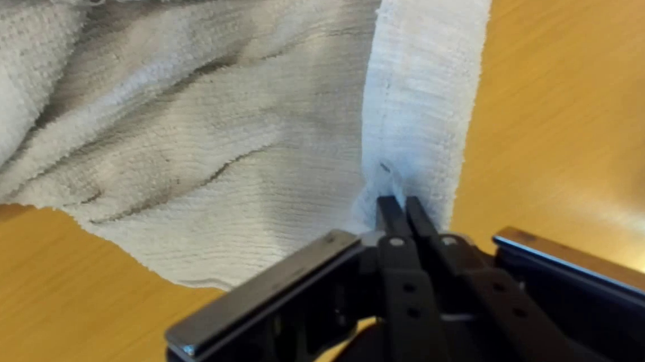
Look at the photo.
Input: The towel at pixel [286, 114] closer than 36 cm to the lens? Return JSON.
Output: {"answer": true}
Input: How far from the camera would you say the table at pixel [577, 80] is in centimetres? Return JSON.
Output: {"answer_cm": 28.1}
Input: Distance of the table at pixel [577, 80] relative to the towel at pixel [286, 114] in centimetres? Return JSON.
Output: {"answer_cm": 20.2}
Input: Could you figure out which of the spot at [232, 235] and the spot at [184, 5] is farther away? Return JSON.
Output: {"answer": "spot at [232, 235]"}
Input: How far away does the spot at [303, 95] sit from the point where this was shot in centimetres? Return JSON.
Output: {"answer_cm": 24.9}
